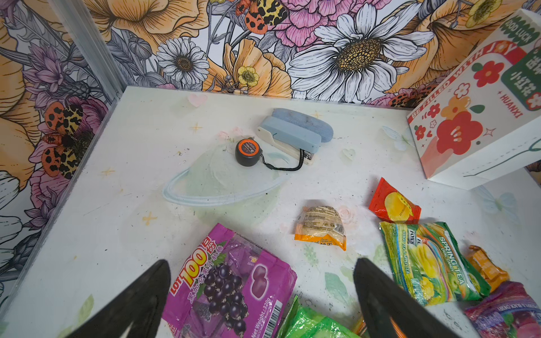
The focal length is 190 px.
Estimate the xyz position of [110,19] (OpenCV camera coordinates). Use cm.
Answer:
(-33.6, -29.3, 41.4)

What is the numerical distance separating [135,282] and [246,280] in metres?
0.210

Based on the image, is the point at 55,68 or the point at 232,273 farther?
the point at 55,68

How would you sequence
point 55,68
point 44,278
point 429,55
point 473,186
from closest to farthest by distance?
point 44,278, point 55,68, point 473,186, point 429,55

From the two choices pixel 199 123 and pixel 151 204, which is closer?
pixel 151 204

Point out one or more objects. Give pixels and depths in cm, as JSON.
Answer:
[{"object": "purple packet", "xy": [234, 286], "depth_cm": 25.2}]

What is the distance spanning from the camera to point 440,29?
0.443 m

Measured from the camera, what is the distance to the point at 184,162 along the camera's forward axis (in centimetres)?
41.6

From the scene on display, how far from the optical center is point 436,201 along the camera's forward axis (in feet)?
1.441

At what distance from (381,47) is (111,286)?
0.715m

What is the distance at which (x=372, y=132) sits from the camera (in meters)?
0.532

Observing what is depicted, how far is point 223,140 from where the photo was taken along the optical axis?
45.7cm

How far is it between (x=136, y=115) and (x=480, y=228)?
2.713 feet

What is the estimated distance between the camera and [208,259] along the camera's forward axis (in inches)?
10.75

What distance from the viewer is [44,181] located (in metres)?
0.357

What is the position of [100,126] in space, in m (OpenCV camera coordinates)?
(-0.417, -0.085, 0.485)

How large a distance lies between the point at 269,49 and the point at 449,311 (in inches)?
23.88

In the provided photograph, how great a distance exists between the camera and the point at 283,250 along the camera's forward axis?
0.347 m
